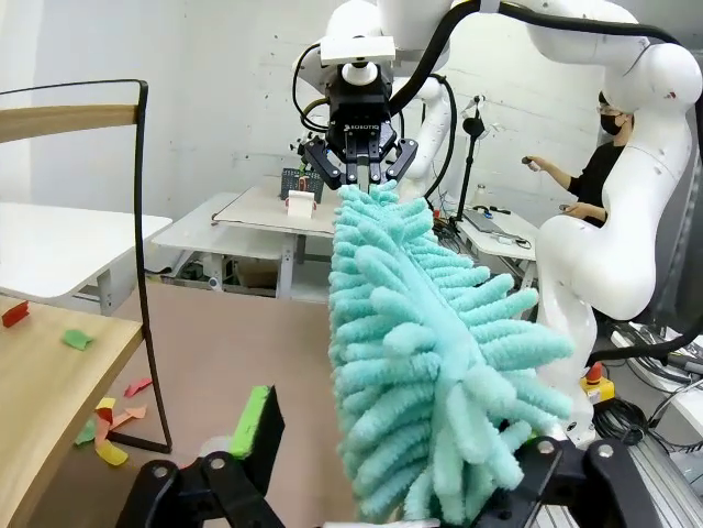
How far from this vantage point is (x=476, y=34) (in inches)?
105.40

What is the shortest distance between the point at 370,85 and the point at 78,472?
0.519 metres

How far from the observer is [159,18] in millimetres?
2040

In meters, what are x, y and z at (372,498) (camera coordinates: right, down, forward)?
(0.006, 0.069, 0.107)

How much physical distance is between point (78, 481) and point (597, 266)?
688mm

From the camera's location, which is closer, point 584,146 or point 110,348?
point 110,348

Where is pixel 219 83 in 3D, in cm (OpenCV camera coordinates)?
(-106.3, -147.3, 278.1)

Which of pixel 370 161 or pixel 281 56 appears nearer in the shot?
pixel 370 161

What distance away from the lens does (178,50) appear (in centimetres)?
249.5

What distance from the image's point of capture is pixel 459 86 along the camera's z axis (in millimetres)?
2837

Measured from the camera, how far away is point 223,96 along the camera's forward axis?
2826 mm

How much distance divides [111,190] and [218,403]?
6.559 feet

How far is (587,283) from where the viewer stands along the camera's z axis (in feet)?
1.671

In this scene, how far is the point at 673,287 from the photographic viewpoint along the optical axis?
256.8cm

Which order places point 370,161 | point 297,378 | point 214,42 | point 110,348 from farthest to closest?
1. point 214,42
2. point 297,378
3. point 370,161
4. point 110,348

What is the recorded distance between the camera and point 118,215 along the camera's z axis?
111.4cm

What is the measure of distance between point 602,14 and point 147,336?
2.219 ft

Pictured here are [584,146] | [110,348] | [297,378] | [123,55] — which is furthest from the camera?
[584,146]

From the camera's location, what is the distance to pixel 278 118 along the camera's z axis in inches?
115.01

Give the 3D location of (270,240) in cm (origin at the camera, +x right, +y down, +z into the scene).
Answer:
(-37.8, -13.6, 178.3)

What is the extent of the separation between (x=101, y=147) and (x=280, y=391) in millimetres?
1944

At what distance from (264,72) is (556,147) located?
250.7 cm

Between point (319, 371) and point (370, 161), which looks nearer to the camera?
point (370, 161)
